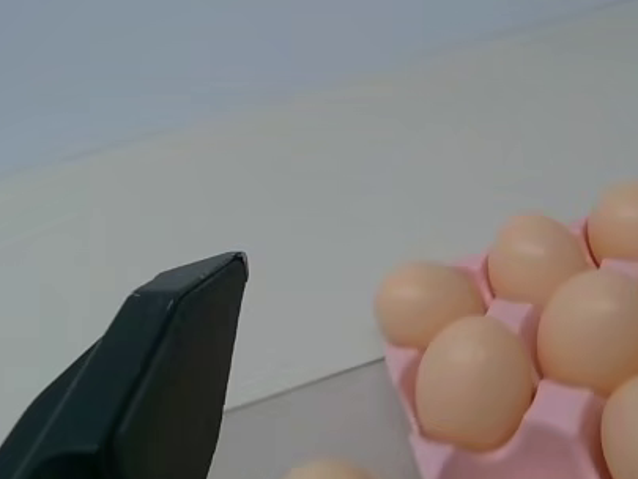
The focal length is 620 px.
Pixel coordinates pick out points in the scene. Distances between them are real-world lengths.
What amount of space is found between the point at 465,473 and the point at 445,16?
46.6 cm

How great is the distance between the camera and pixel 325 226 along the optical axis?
0.37 m

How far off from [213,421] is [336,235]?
0.27 meters

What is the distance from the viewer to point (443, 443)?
0.654 feet

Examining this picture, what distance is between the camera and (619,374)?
0.611 ft

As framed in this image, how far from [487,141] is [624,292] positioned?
9.17 inches

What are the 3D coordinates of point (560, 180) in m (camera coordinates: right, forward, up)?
(0.139, 0.346, 0.034)

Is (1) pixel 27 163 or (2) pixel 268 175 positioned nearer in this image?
(2) pixel 268 175

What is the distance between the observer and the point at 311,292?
1.042 ft

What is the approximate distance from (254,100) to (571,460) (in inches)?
18.18

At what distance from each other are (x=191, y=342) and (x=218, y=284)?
14 mm

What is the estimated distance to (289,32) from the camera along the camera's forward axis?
21.55 inches

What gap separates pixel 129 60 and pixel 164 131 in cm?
6.7

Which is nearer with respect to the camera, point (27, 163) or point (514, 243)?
point (514, 243)

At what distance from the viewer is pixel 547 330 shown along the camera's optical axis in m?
0.20

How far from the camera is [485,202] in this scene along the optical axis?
1.136 ft

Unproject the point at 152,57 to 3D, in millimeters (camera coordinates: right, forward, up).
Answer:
(-140, 546, 155)

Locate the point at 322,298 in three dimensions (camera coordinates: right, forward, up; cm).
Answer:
(0.2, 31.0, -2.9)

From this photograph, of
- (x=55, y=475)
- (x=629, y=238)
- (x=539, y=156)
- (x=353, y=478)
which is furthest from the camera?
(x=539, y=156)

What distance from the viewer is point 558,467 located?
0.18 m

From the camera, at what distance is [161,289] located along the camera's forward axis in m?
0.08

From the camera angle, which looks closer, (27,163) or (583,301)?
(583,301)

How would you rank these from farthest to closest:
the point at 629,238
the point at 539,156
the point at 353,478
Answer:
the point at 539,156
the point at 629,238
the point at 353,478
